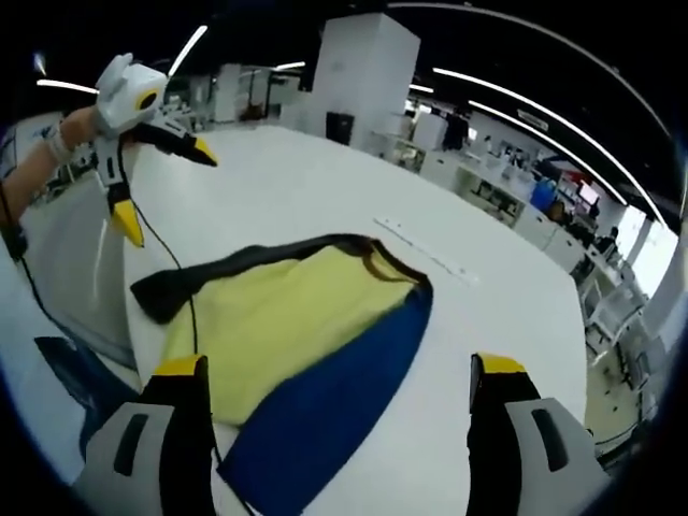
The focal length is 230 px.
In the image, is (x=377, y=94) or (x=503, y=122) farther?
(x=503, y=122)

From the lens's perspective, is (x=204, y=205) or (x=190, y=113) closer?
(x=204, y=205)

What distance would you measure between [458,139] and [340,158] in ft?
12.251

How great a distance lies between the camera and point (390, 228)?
55.7 centimetres

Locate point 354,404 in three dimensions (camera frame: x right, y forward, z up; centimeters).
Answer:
(1.7, 21.4, -15.9)

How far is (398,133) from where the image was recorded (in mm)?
2340

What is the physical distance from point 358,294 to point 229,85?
22.259 feet

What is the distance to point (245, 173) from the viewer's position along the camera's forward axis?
0.709 meters

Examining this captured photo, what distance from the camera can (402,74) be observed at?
2.403 metres

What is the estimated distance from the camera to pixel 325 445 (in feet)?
0.574

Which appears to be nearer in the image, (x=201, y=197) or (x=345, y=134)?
(x=201, y=197)

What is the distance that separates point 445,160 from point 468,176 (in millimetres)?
579

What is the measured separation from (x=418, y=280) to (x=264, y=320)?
0.272 meters

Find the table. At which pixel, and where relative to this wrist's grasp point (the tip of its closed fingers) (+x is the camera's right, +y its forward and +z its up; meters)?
(323, 183), offset (-0.064, 0.592, 0.305)

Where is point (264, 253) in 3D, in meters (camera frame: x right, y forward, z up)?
(-0.126, 0.376, 0.011)

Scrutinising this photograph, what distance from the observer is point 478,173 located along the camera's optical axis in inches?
74.30

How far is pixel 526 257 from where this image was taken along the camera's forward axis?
61.1cm

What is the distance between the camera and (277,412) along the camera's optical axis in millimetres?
188
